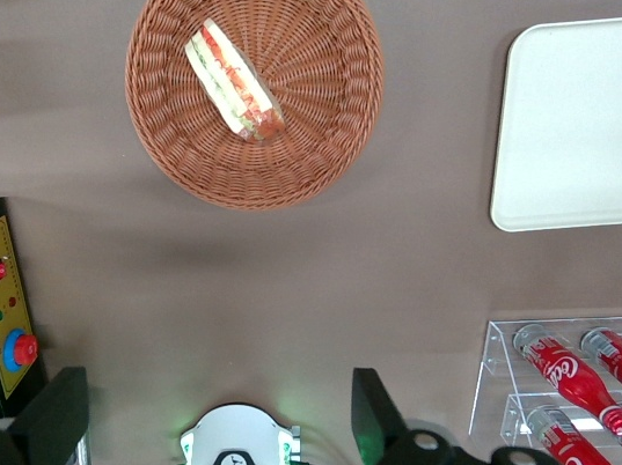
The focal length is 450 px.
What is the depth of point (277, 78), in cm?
54.4
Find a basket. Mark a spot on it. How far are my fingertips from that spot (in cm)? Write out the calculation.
Where the fingertips would meet: at (223, 374), depth ≈ 16.3 cm
Basket: at (283, 5), depth ≈ 51.8 cm
Ahead = object depth − fingertip depth = 51.8 − 16.3 = 35.5 cm
Right of the fingertips ≈ 4.3 cm
Down from the fingertips ≈ -31.3 cm
Straight-line distance = √(ahead² + right² + down²) = √(35.5² + 4.3² + (-31.3)²) = 47.5 cm
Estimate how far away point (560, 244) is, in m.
0.642
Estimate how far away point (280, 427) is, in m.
0.735
